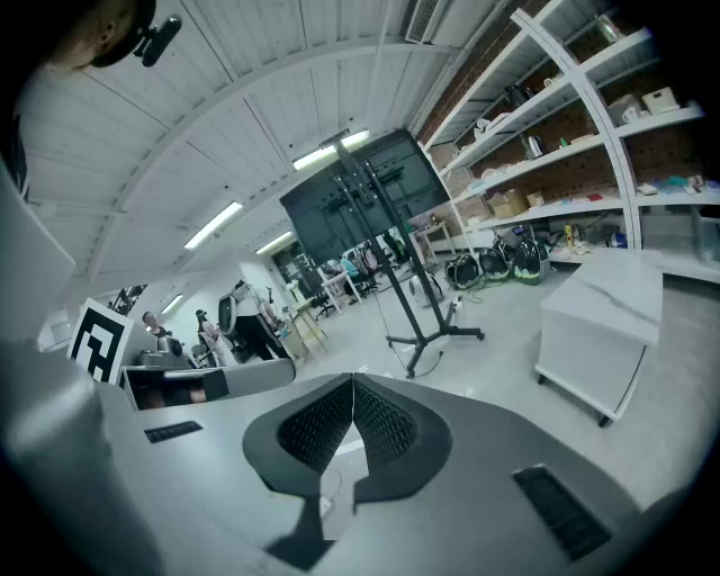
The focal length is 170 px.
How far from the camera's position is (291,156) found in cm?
227.3

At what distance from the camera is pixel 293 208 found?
4.255ft

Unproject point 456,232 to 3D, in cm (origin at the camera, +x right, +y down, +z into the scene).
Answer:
(208.2, -119.0, 318.4)

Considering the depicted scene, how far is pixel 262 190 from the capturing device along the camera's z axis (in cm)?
270.7

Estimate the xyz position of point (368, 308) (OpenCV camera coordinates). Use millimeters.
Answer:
(220, 354, 3082)

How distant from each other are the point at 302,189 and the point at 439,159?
8.539 feet

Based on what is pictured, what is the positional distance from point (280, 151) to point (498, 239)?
3.114 meters

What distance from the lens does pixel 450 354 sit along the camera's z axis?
1.113 metres

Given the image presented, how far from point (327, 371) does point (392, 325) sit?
35.40 inches

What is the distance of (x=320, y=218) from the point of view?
1.268 meters

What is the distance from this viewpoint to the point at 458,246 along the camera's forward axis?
3.285m

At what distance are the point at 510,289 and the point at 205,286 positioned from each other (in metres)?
5.611

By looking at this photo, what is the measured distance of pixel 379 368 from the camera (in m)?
1.380

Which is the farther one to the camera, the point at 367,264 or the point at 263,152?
the point at 367,264

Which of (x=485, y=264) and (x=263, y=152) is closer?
(x=485, y=264)

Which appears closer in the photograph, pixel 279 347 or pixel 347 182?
pixel 347 182

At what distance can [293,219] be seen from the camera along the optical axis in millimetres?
1316

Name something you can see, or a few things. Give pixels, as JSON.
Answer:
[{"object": "screen stand", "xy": [408, 303]}]
